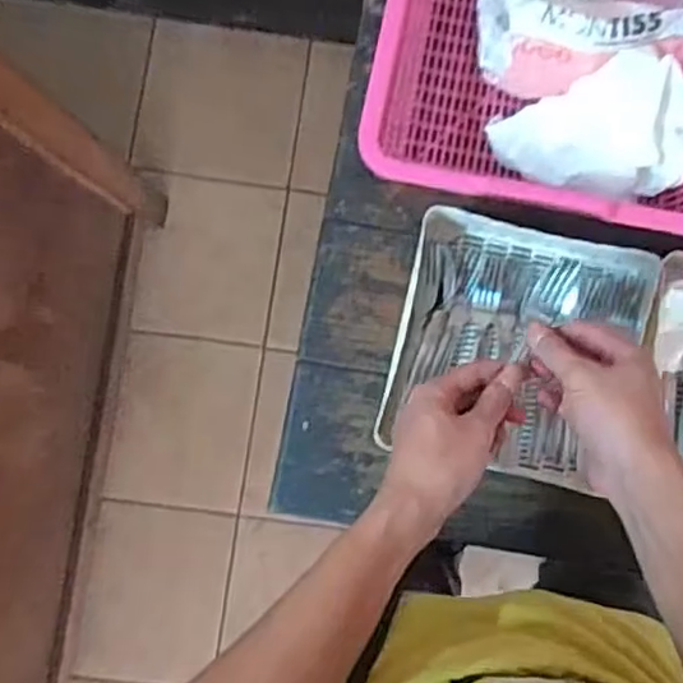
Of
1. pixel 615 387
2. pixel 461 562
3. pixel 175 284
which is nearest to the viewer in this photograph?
pixel 615 387

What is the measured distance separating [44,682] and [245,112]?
3.224 feet

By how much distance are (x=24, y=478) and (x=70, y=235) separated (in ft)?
1.084

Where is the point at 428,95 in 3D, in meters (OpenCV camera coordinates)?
(0.084, -0.236, 0.722)

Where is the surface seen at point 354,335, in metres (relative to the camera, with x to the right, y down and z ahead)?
(0.014, -0.007, 0.712)

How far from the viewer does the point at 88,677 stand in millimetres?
1285

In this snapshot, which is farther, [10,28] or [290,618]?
[10,28]

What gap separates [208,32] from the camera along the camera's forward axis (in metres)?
1.401

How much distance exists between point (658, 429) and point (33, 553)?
0.932 m

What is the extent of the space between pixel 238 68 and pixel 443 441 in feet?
3.630

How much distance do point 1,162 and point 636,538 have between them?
795 mm

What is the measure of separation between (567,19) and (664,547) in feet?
1.417

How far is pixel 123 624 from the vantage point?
1312 millimetres

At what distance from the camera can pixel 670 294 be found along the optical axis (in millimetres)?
633

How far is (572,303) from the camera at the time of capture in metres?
0.678

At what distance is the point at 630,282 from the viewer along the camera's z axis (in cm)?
67.4

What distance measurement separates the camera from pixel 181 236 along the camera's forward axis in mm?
1441

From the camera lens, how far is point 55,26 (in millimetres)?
1471

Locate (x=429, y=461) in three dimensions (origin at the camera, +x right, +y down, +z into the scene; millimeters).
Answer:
(58, 77, 498)

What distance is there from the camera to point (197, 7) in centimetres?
165.0

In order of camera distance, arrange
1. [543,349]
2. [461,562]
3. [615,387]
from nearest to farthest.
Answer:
[615,387] → [543,349] → [461,562]

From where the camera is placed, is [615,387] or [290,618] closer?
[290,618]

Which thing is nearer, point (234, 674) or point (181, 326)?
point (234, 674)
